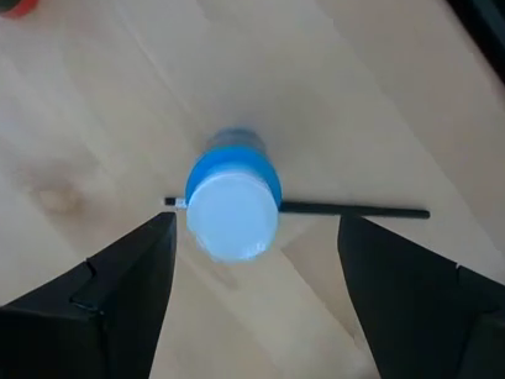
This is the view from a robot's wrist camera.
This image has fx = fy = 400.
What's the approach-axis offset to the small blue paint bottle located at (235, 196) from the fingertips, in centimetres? 0.9 centimetres
